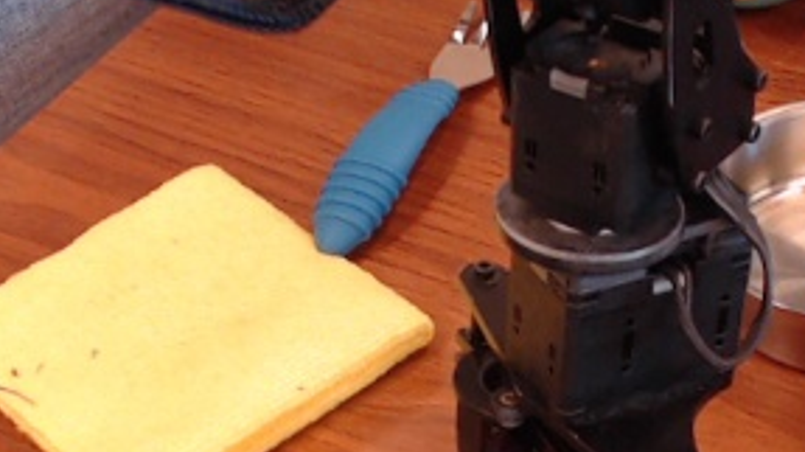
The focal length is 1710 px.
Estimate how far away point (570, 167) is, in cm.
34.0
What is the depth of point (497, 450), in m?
0.410
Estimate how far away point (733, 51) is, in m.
0.340
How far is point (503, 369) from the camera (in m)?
0.404
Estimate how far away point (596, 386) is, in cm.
36.6
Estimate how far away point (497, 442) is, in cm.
40.8
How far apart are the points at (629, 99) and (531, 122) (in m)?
0.024
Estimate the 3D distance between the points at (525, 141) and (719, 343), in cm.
6.8
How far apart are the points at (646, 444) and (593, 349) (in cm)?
2.3
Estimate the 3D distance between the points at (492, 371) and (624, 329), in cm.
5.4
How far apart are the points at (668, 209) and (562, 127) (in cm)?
3.2
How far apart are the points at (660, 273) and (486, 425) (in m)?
0.069
